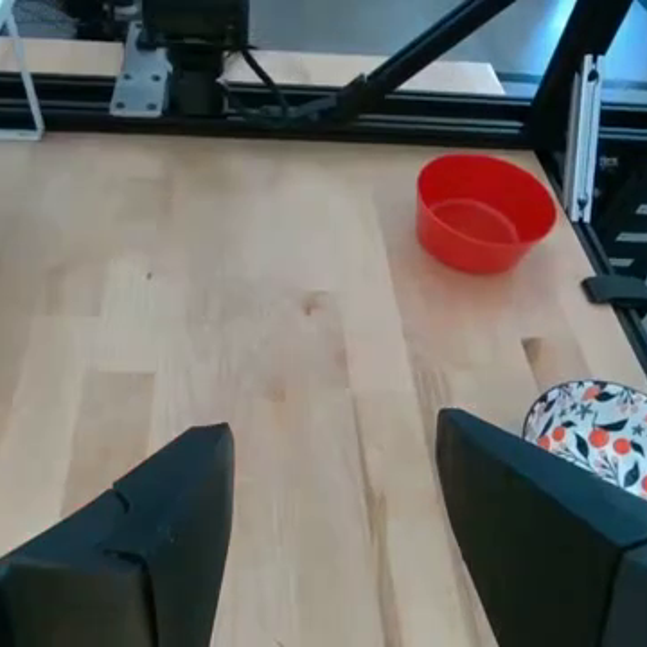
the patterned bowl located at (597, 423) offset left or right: 0.199 m to the right
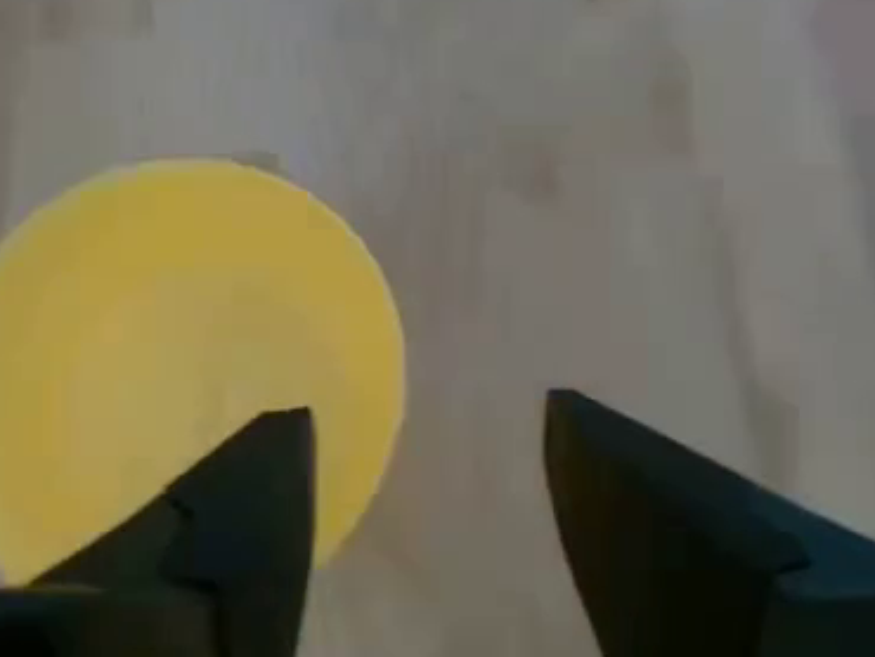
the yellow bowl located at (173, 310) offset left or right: 0.065 m to the left
